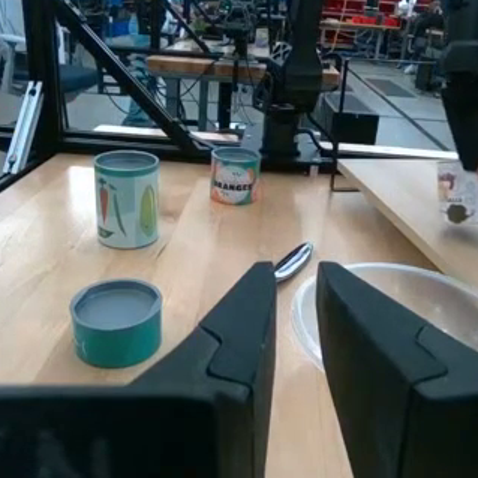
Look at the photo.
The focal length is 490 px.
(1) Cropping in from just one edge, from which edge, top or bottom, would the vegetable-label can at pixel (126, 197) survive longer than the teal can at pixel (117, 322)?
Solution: Bottom
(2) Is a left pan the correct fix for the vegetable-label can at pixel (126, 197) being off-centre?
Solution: Yes
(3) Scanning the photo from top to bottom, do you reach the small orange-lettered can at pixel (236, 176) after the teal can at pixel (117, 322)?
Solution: No
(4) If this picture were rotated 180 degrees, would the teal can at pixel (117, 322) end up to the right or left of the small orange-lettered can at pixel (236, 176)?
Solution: Right
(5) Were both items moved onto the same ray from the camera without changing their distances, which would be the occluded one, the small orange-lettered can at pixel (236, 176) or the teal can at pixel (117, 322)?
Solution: The small orange-lettered can
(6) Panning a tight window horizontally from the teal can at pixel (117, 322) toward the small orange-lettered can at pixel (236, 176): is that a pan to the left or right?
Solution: Right
